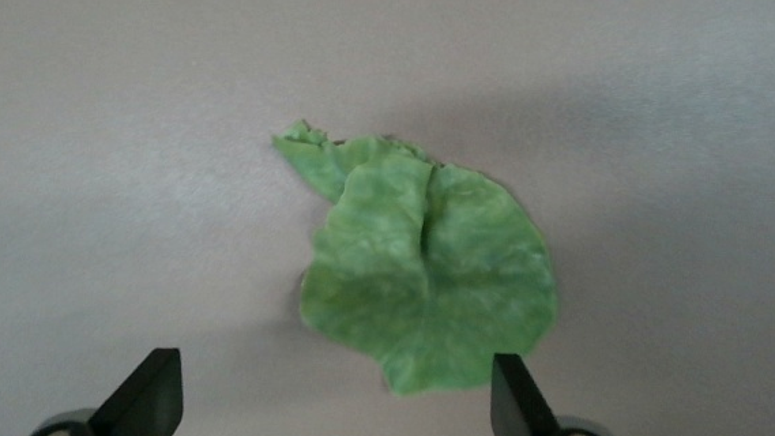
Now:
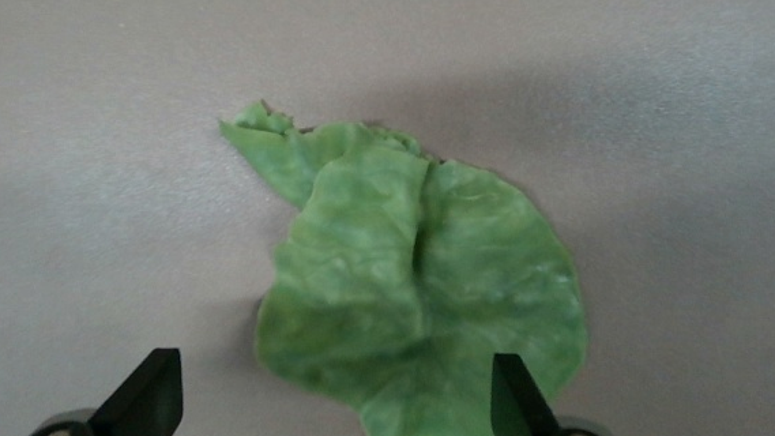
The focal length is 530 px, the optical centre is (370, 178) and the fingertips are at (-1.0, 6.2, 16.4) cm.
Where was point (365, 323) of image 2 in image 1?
[385, 289]
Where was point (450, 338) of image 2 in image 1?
[450, 300]
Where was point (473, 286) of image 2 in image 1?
[467, 261]
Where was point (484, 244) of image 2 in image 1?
[475, 228]
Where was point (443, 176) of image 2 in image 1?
[443, 176]
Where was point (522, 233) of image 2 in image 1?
[504, 220]
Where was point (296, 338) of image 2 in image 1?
[331, 302]
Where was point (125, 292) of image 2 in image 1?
[196, 270]
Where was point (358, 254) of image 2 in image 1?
[379, 235]
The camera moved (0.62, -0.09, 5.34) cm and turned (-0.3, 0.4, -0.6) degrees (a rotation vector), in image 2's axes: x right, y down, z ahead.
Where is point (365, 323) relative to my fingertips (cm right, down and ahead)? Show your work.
Same point in image 1: (385, 289)
Lens distortion: small
Without the rotation = (385, 289) rotated by (0.3, -0.4, 0.6) degrees = (380, 286)
Disparity in y = 286 - 323 = -37 px
Pixels from centre = 286 - 178 = 108 px
Depth = (focal length * move down - pixels from centre * move ahead) / disparity = (530 * (-0.09) - 108 * 5.34) / (-37) = (-47.7 - 576.72) / (-37) = -624.42 / (-37) = 16.9 cm
Right of the camera = (x - centre x) * depth / focal length = (365 - 370) * 16.9 / 530 = -0.2 cm
Down from the camera = (y - centre y) * depth / focal length = (323 - 178) * 16.9 / 530 = 4.6 cm
From the fingertips = (right, down, depth) - fingertips = (-0.2, 4.6, 16.9) - (-1.0, 6.2, 16.4) = (0.8, -1.6, 0.5) cm
Between the fingers? maybe
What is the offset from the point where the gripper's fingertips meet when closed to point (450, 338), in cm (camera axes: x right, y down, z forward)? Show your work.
Same point in image 1: (450, 300)
Lens distortion: small
Without the rotation = (450, 300) rotated by (0.3, -0.4, 0.6) degrees = (445, 298)
Disparity in y = 298 - 338 = -40 px
Pixels from centre = 298 - 178 = 120 px
Depth = (focal length * move down - pixels from centre * move ahead) / disparity = (530 * (-0.09) - 120 * 5.34) / (-40) = (-47.7 - 640.8) / (-40) = -688.5 / (-40) = 17.2 cm
Right of the camera = (x - centre x) * depth / focal length = (450 - 370) * 17.2 / 530 = 2.6 cm
Down from the camera = (y - centre y) * depth / focal length = (338 - 178) * 17.2 / 530 = 5.2 cm
From the fingertips = (right, down, depth) - fingertips = (2.6, 5.2, 17.2) - (-1.0, 6.2, 16.4) = (3.6, -1.0, 0.8) cm
Between the fingers? maybe
